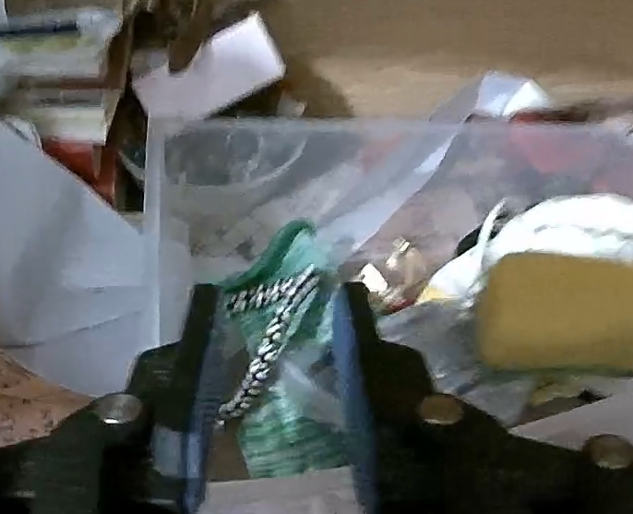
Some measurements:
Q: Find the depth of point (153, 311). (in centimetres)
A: 16.1cm
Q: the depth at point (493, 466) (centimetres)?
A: 7.4cm
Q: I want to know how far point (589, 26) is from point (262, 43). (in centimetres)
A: 27.3cm
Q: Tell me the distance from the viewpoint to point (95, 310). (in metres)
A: 0.246m
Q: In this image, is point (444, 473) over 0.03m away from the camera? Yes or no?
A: yes
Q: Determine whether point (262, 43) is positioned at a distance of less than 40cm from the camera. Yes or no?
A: yes
